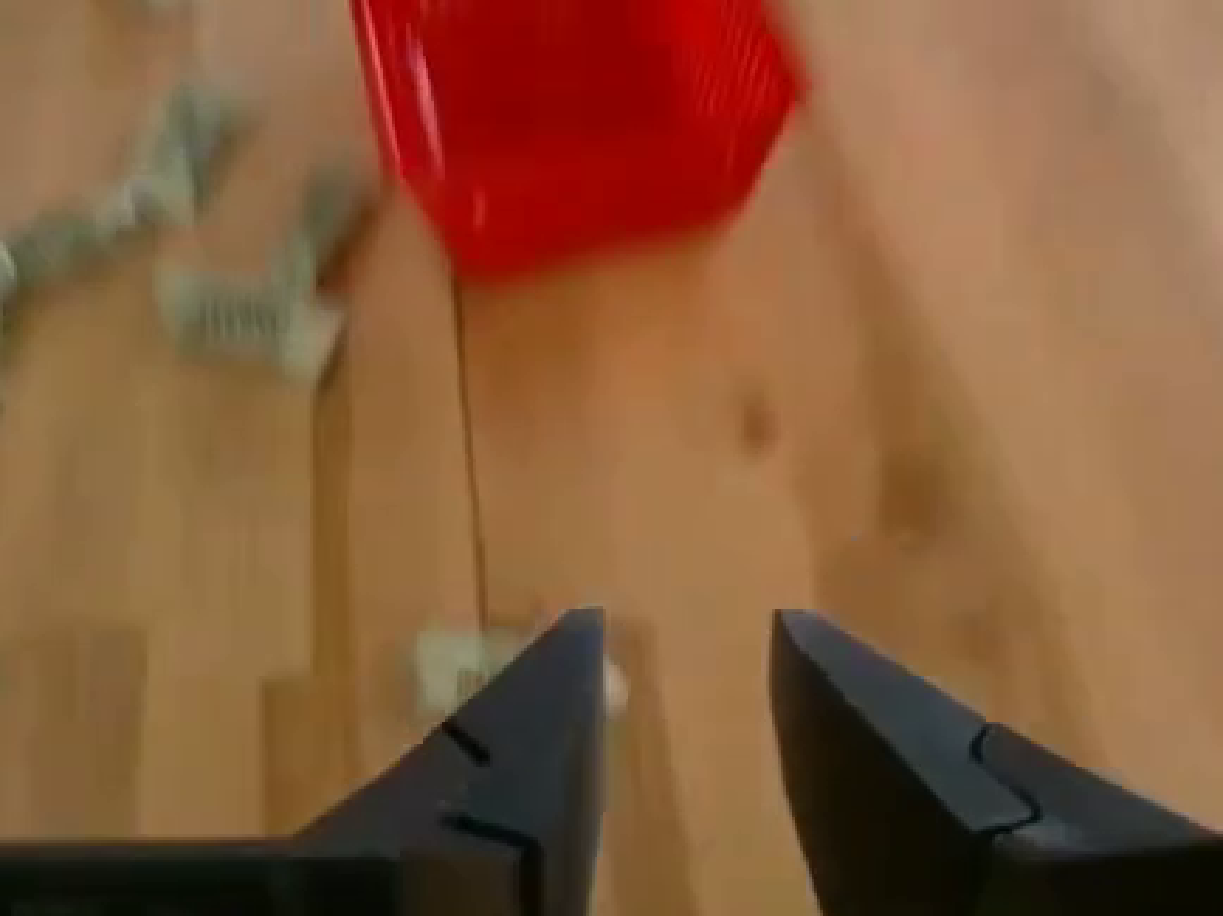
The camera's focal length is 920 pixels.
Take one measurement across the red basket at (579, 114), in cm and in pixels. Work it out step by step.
True size: about 10.5 cm
Edges: (379, 138), (776, 138)
Size in pixels = 776 - 379 = 397 px
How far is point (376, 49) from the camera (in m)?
0.244
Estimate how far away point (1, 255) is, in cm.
27.4
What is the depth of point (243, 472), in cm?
25.4
